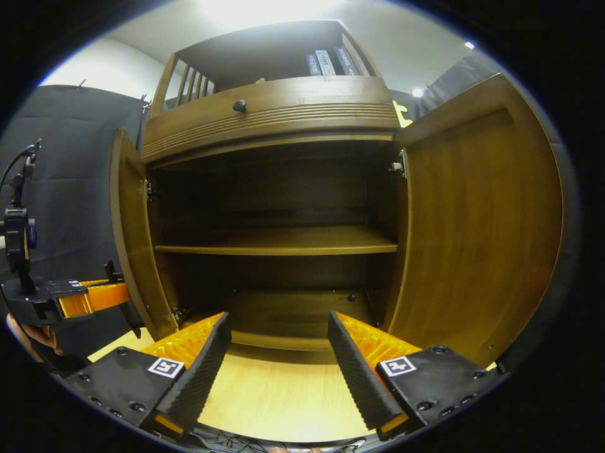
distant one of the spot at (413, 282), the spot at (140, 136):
the spot at (140, 136)
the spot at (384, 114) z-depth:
28.2 cm
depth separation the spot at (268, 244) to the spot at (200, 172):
20.7 cm
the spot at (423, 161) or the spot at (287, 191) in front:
the spot at (423, 161)
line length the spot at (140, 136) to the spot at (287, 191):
102.7 cm
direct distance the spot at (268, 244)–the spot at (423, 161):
31.9 cm
